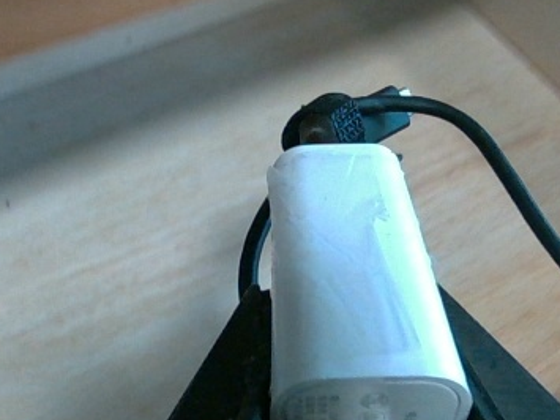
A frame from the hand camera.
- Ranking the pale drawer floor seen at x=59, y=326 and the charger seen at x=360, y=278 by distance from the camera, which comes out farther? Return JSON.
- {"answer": "pale drawer floor"}
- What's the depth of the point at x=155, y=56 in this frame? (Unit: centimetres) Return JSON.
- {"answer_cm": 33.8}
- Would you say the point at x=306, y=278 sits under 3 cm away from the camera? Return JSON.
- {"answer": false}
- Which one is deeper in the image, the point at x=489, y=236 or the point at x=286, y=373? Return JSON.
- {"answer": "point at x=489, y=236"}
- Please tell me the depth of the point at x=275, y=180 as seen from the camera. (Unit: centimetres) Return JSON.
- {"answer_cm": 9.6}
